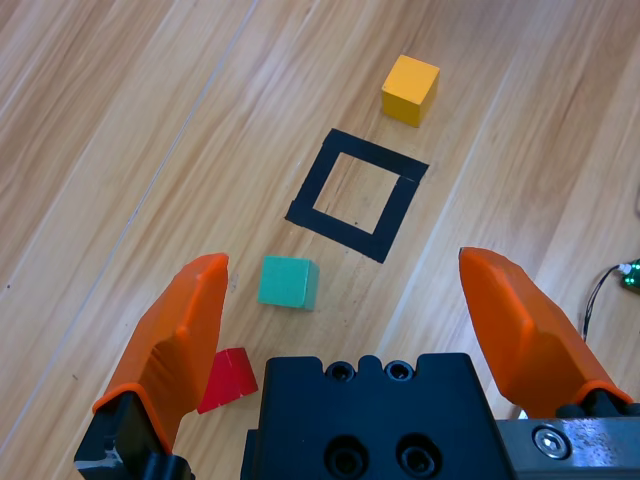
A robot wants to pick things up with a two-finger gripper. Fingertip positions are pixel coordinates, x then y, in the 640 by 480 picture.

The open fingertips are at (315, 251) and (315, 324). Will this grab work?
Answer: Yes

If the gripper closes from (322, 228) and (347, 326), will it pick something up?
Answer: No

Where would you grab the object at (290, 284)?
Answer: [[293, 252], [293, 318]]

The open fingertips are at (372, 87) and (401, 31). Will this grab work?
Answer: No

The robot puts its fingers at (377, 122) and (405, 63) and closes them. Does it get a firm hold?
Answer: Yes

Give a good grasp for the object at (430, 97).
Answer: [[373, 90], [446, 111]]

